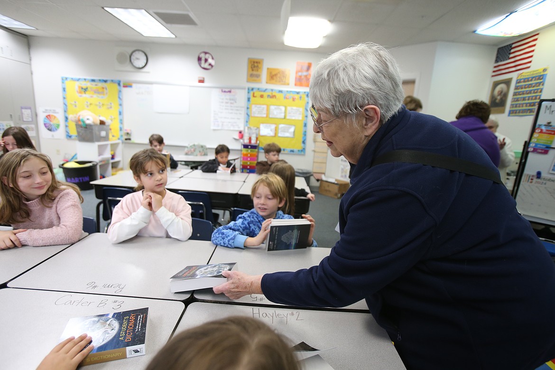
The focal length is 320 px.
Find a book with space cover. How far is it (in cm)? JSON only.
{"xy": [111, 334], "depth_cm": 87.3}
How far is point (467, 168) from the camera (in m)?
0.841
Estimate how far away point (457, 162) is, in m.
0.839
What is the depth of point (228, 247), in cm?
124.3
